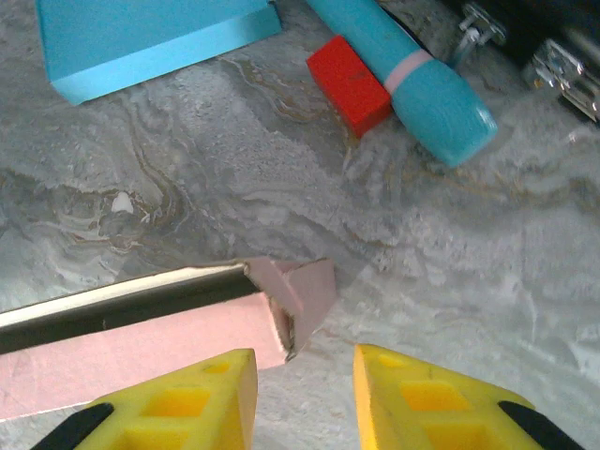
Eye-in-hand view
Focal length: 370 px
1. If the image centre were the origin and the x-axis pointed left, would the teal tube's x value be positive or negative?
Negative.
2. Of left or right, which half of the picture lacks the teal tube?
Left.
